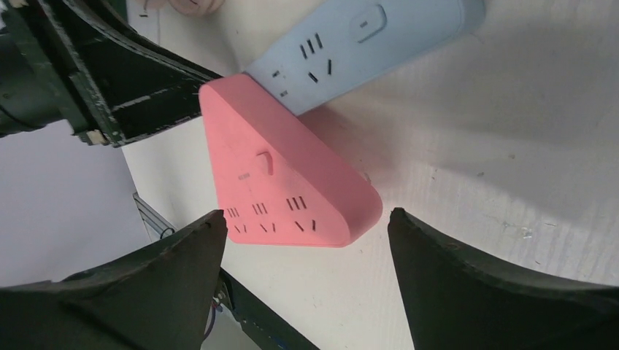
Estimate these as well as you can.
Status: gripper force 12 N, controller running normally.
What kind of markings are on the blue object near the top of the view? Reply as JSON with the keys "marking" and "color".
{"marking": "short dashes", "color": "black"}
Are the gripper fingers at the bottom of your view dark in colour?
Yes, they're dark.
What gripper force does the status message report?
12 N
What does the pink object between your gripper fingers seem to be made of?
It seems to be made of smooth, matte plastic.
Tell me how far into the scene the pink triangular plug at (285, 175) sits, measured from the camera.
The camera's distance to the pink triangular plug at (285, 175) comes out to 186 mm.
